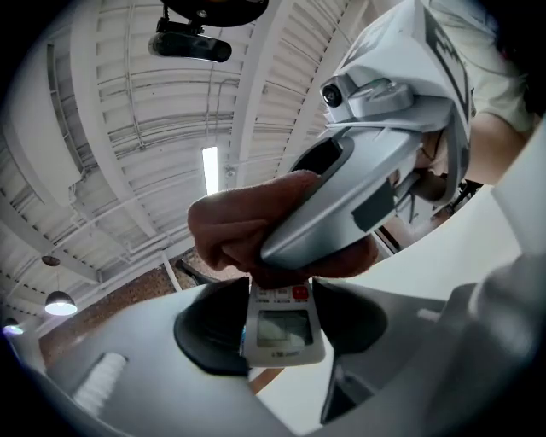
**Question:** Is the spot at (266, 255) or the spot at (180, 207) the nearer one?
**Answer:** the spot at (266, 255)

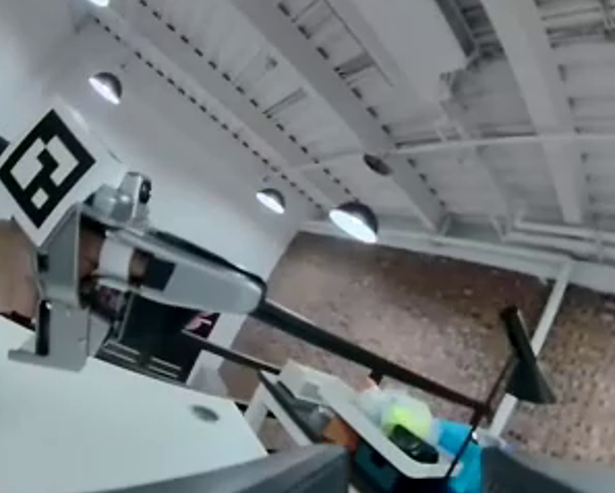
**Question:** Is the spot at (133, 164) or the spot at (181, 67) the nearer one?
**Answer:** the spot at (181, 67)

